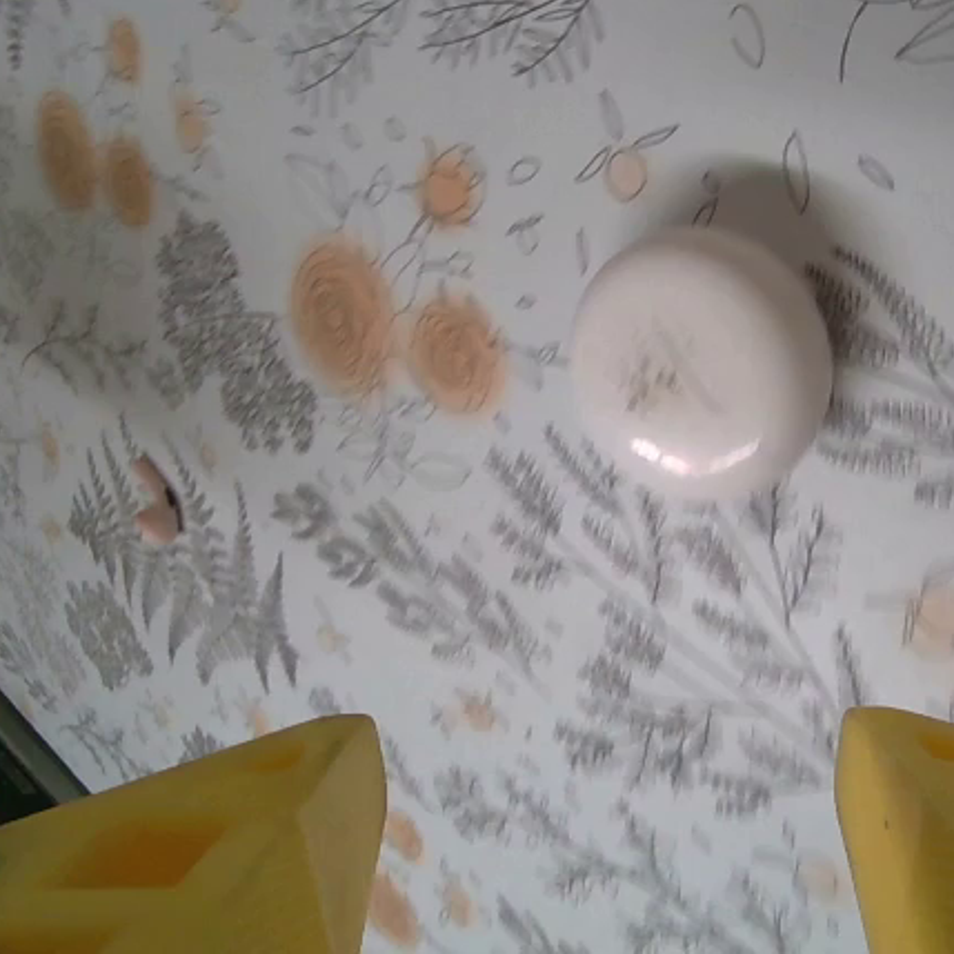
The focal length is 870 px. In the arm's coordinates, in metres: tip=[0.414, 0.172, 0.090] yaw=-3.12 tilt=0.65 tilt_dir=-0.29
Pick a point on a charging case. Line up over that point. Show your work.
Charging case: at (701, 359)
Where the gripper would land: (863, 525)
Error right in the picture ~ -0.021 m
Error up in the picture ~ 0.032 m
Picture right, in the arm's axes = (cos(yaw), sin(yaw)) = (cos(-3.12), sin(-3.12)) = (-1.000, -0.022)
Picture up, in the arm's axes = (-sin(yaw), cos(yaw)) = (0.022, -1.000)
Move = error right * picture right + error up * picture up = -0.021 * (-1.000, -0.022) + 0.032 * (0.022, -1.000) = (0.022, -0.032) m
New position = tip + move = (0.414, 0.172) + (0.022, -0.032) = (0.436, 0.140) m
Distance to move = sqrt(0.022**2 + (-0.032)**2) = 0.039 m
Lined up already (within 0.02 m)? 0.039 >= 0.02, so no
